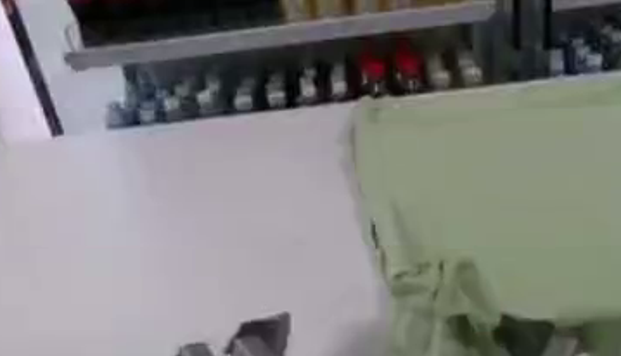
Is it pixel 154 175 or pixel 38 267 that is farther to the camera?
pixel 154 175

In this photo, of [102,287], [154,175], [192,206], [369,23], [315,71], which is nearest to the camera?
[102,287]

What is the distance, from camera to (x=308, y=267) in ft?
1.003

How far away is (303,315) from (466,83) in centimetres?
104.0

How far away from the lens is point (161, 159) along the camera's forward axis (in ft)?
1.521

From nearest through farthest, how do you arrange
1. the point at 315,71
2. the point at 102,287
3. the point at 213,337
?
the point at 213,337 < the point at 102,287 < the point at 315,71

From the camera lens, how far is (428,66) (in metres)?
1.301

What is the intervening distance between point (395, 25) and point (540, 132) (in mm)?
803

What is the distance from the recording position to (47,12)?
161.6cm

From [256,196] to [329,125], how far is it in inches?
4.64

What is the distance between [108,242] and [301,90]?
0.948 metres

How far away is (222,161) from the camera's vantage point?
0.444 meters

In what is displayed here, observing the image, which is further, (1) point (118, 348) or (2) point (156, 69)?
(2) point (156, 69)

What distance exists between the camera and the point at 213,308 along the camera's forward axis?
288mm

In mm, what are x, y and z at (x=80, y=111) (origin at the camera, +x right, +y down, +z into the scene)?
(-659, -191, 1714)

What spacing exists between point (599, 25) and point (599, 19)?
36 millimetres

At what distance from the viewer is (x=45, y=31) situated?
164.6cm

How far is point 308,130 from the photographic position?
18.61 inches

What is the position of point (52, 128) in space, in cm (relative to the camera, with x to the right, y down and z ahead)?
(-52.0, -10.0, 121.1)

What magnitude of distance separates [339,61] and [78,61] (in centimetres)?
57.4

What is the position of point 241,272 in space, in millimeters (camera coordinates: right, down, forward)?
(-37, 51, 313)

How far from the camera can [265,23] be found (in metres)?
1.171
